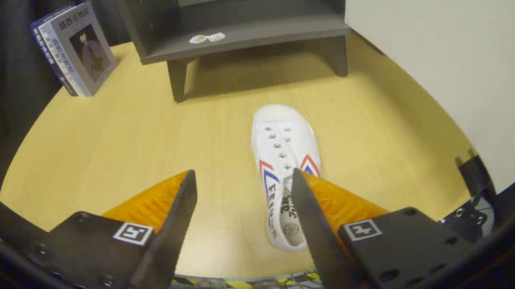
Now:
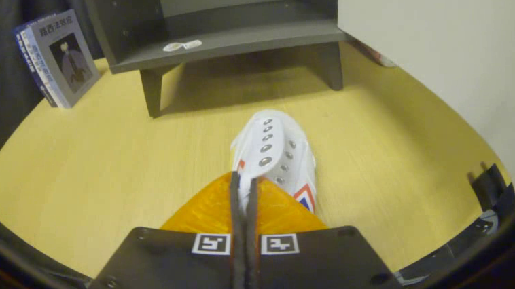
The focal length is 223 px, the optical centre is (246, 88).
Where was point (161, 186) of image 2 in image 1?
[192, 163]
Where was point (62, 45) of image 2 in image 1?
[81, 37]
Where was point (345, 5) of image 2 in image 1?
[352, 4]
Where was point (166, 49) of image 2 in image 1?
[192, 42]
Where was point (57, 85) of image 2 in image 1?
[78, 75]
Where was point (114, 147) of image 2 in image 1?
[143, 131]
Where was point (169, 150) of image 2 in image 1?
[196, 131]
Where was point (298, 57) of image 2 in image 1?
[307, 45]
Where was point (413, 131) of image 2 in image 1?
[408, 117]
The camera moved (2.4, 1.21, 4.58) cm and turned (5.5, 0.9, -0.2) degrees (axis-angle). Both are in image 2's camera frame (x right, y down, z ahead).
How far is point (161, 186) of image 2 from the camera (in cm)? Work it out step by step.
Match in image 1: (192, 163)
Lens distortion: too large to triangulate
Depth ~ 24.7 cm
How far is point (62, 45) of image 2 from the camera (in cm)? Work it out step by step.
Match in image 1: (81, 37)
Lens distortion: too large to triangulate
Depth ~ 40.2 cm
